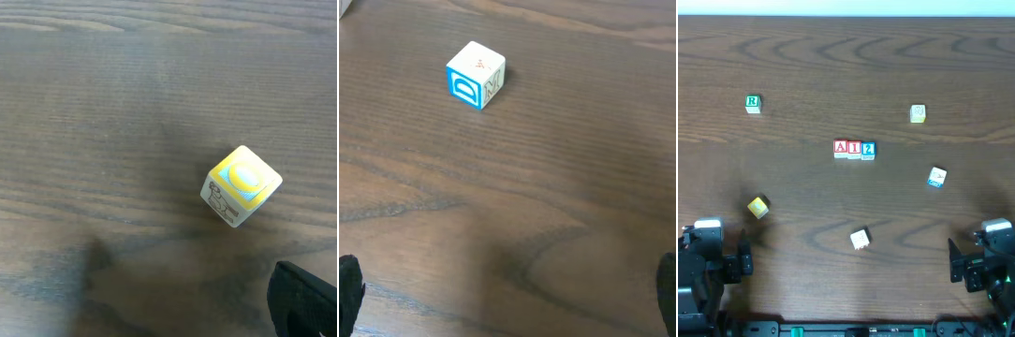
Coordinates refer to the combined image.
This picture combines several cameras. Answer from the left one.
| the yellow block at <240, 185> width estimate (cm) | 4.0 |
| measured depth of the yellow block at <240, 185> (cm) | 16.3 |
